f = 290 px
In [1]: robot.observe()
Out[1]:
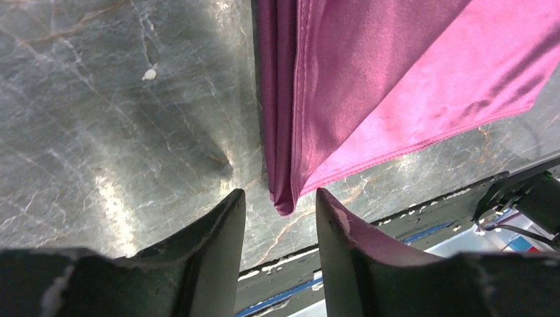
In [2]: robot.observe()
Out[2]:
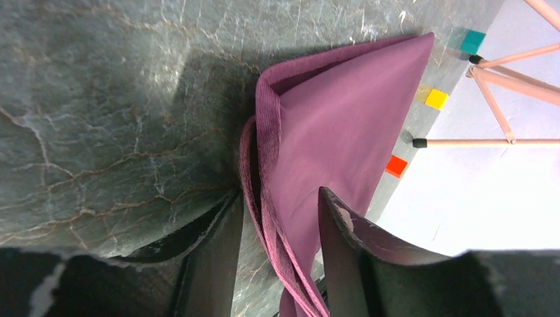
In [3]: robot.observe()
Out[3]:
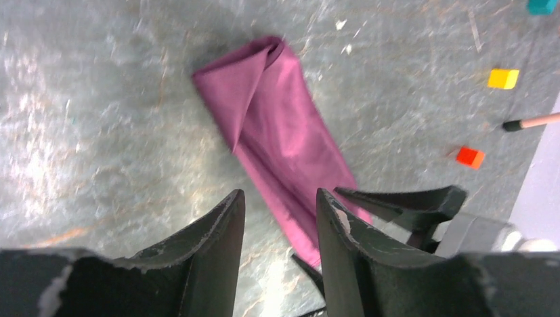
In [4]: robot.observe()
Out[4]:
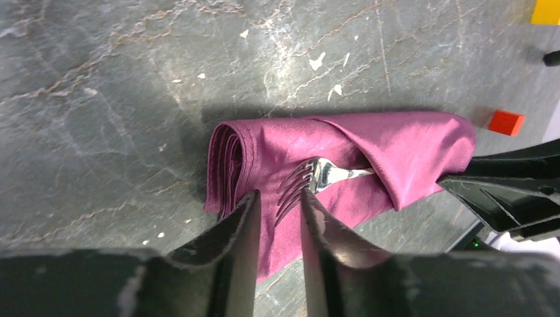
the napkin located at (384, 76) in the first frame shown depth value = 5.8 in
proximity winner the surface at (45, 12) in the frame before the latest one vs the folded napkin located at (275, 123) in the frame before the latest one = the surface at (45, 12) in the frame before the latest one
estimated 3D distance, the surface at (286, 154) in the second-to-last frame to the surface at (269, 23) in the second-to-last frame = 4.5 in
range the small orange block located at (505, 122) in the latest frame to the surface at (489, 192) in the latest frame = 5.3 in
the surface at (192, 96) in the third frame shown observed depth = 8.9 in
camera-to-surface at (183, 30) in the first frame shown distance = 3.9 in
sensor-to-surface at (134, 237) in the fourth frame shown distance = 5.2 in
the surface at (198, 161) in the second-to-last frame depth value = 9.7 in
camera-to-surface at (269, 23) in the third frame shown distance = 9.4 in
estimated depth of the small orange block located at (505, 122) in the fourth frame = 13.7 in
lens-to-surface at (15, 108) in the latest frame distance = 3.6 in
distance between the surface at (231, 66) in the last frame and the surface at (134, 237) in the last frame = 3.5 in
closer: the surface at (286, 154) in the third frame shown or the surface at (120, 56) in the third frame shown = the surface at (120, 56) in the third frame shown
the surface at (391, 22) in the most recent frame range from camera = 7.0 in
